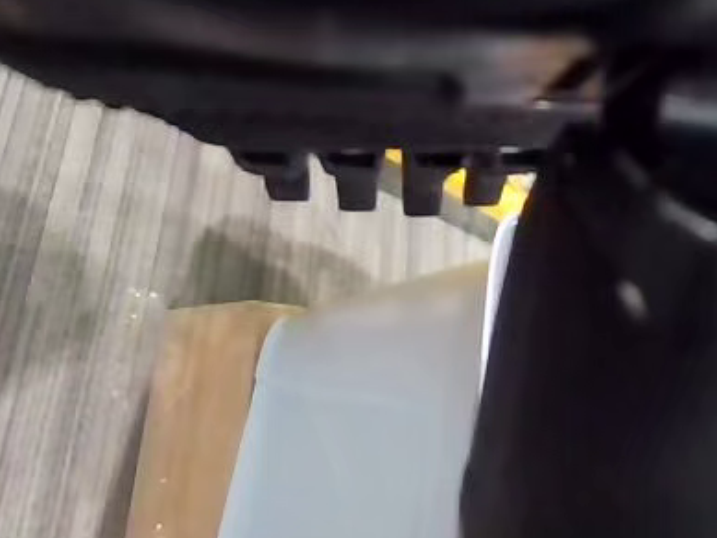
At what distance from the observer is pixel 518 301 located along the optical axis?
62 mm

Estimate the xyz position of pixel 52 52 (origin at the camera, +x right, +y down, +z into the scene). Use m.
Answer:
(-0.028, -0.020, 0.051)

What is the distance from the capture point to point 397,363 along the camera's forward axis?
1.454 feet

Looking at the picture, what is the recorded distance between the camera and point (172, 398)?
738 mm

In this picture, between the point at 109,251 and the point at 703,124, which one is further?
the point at 109,251

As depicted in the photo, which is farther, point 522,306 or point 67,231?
point 67,231

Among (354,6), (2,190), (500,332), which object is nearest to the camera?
(354,6)

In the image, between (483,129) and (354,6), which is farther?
(483,129)

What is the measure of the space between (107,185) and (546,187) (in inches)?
29.80

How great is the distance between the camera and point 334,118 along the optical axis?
0.210ft

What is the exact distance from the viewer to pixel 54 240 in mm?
677

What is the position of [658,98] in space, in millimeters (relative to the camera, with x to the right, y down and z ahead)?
(27, -15, 47)

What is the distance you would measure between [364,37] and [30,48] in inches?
1.20

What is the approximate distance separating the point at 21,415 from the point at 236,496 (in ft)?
0.847

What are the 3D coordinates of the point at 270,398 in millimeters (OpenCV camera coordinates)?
(-91, 135, 587)

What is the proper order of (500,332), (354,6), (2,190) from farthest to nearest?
(2,190)
(500,332)
(354,6)

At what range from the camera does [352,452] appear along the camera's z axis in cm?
46.7

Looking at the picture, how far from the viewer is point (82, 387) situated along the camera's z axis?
68.7 centimetres

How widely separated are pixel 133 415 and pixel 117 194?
284 millimetres

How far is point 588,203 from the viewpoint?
0.051m

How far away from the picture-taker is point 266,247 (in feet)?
2.941

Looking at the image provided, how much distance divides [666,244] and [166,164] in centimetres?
81.1

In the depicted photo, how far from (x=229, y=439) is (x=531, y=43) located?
64.9 centimetres
